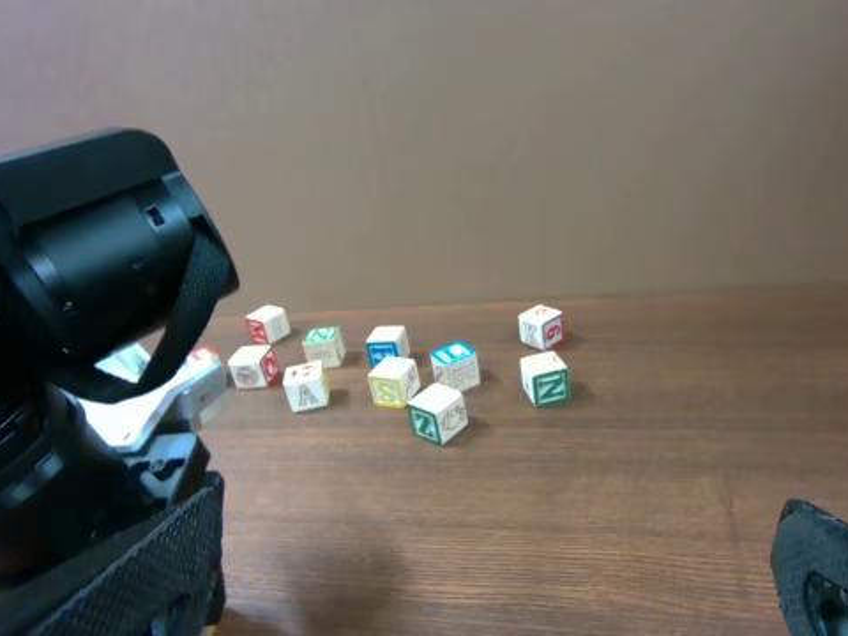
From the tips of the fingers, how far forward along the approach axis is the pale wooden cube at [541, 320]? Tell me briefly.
15.8 inches or so.
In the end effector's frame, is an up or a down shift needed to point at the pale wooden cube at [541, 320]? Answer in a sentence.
You'd move down.
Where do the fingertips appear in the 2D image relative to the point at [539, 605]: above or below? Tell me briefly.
The fingertips appear above the point at [539, 605] in the 2D image.
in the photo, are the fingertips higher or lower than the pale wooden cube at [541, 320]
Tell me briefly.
The fingertips are lower in the photo.
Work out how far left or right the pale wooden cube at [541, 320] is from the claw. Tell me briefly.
Probably 1.4 inches right.
